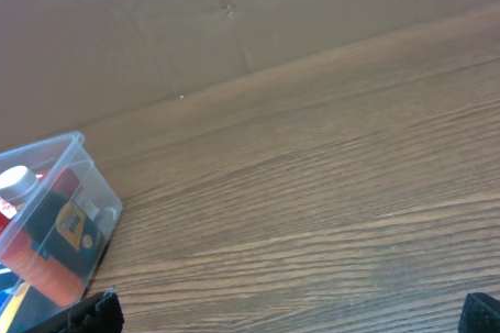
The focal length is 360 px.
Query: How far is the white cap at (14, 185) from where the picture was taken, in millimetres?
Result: around 298 mm
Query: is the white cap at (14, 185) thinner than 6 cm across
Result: yes
